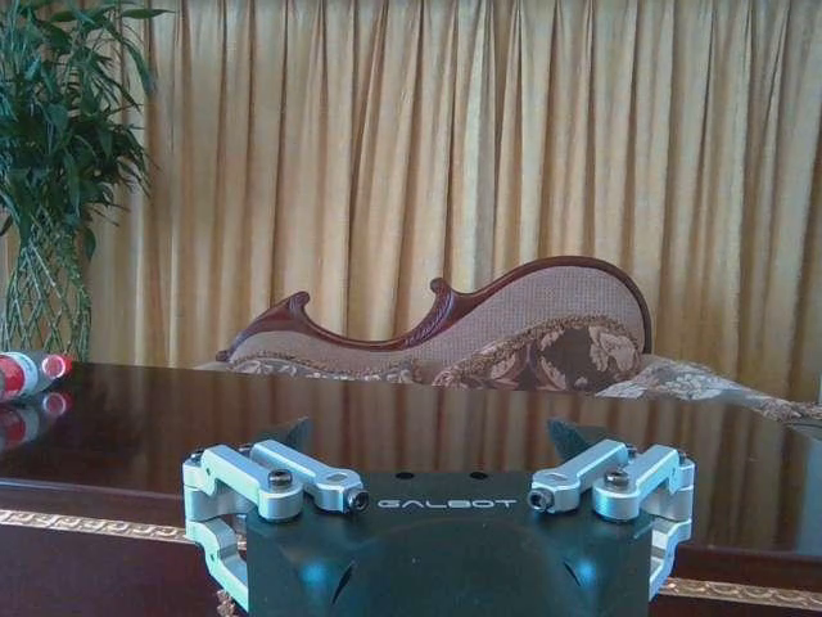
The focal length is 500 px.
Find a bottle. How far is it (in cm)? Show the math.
Pixel: (30, 372)
Edge pixels: (35, 351), (35, 392)
Apparent span = 392 - 351 = 41 px
Physical span ~ 5.3 cm
Distance from the camera = focal length * physical span / apparent span = 500 * 5.3 / 41 = 64.6 cm
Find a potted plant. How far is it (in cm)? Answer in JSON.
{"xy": [69, 148], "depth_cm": 190.9}
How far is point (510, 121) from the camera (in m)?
2.452
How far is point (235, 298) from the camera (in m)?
2.632
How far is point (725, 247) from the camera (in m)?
2.366
